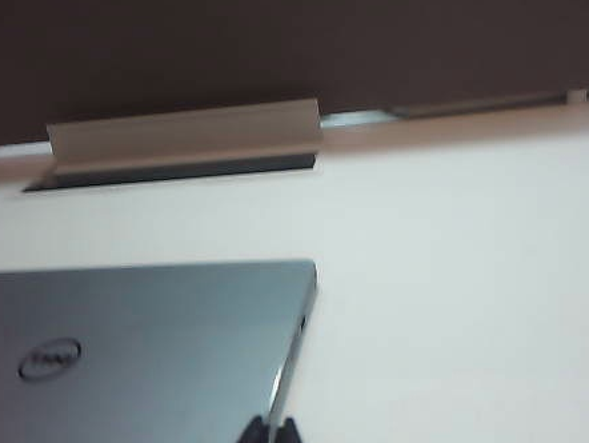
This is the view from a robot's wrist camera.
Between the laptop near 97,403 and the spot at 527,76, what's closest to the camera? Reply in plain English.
Of the two, the laptop near 97,403 and the spot at 527,76, the one nearest the camera is the laptop near 97,403.
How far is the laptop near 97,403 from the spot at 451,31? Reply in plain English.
The 3D distance between the laptop near 97,403 and the spot at 451,31 comes to 56.6 cm.
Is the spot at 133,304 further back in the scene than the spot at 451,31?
nope
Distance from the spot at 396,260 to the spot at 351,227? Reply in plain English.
Between the spot at 351,227 and the spot at 396,260, the distance is 7.7 cm.
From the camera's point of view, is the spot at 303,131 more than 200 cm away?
nope
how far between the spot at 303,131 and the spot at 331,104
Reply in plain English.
Taking depth into account, the spot at 303,131 and the spot at 331,104 are 5.3 cm apart.
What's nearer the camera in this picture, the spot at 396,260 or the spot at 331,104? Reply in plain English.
Between the spot at 396,260 and the spot at 331,104, the lens is nearest to the spot at 396,260.
